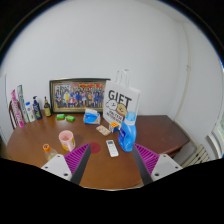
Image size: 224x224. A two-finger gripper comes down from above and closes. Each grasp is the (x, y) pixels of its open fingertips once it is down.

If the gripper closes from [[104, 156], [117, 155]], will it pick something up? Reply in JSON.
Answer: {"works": false, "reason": "off_balance"}

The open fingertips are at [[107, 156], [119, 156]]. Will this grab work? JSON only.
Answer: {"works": false, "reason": "off_balance"}

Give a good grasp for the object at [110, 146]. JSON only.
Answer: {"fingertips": [[107, 151], [117, 150]]}

